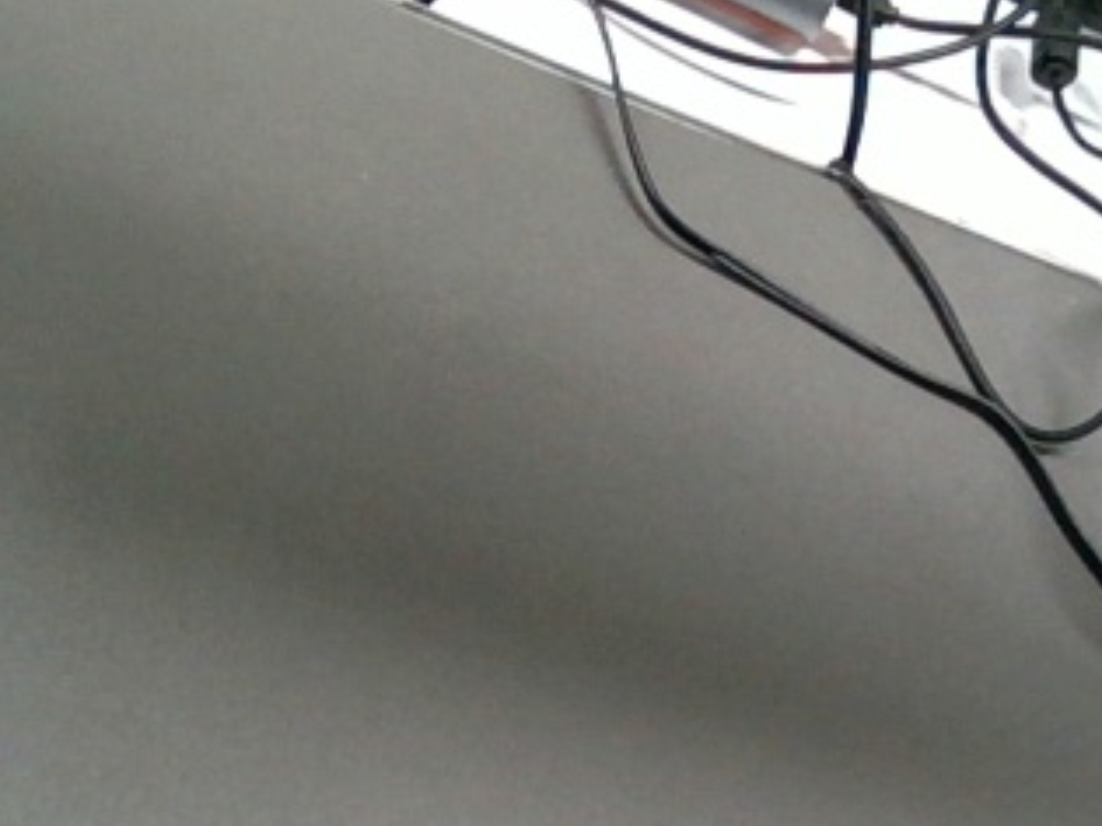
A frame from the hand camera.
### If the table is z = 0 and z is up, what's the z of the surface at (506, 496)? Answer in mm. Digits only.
0

